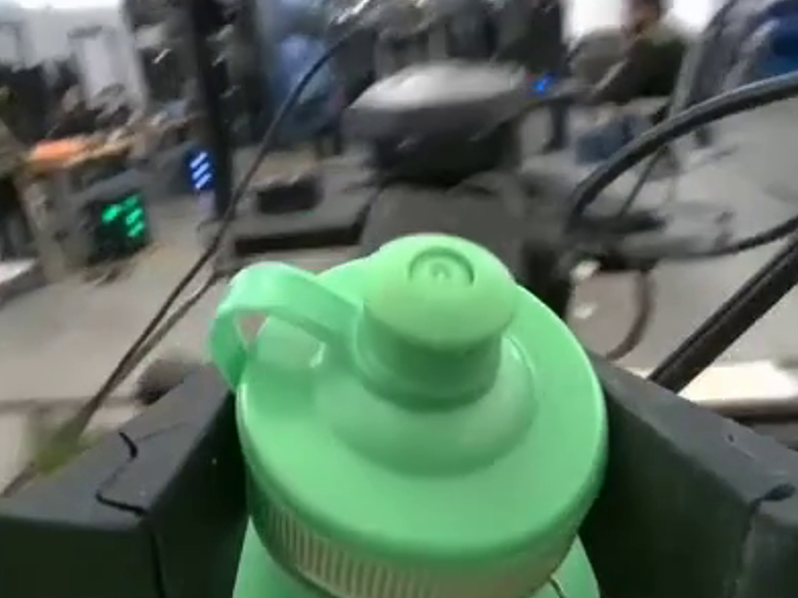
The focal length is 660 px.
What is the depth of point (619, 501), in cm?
8.0
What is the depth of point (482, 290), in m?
0.075
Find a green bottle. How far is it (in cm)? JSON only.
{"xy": [423, 419], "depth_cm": 7.7}
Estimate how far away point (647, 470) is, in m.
0.074
